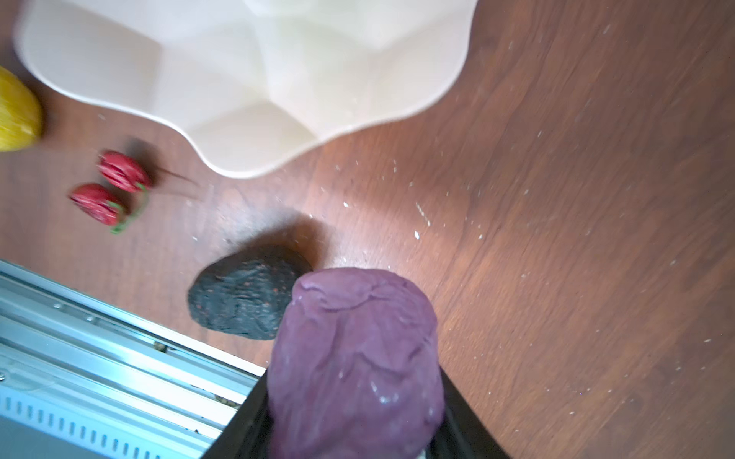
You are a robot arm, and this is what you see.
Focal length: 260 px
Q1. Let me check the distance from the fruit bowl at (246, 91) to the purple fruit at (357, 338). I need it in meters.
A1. 0.14 metres

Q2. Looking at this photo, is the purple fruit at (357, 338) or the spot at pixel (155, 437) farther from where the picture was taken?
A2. The spot at pixel (155, 437)

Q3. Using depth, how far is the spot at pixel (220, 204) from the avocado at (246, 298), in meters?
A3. 0.08 metres

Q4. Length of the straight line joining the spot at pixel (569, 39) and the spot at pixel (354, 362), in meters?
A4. 0.21 metres

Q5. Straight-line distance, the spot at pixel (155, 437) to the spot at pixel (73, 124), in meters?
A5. 0.27 metres

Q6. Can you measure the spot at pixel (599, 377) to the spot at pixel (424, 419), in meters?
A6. 0.25 metres

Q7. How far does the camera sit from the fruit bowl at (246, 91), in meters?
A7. 0.15 metres

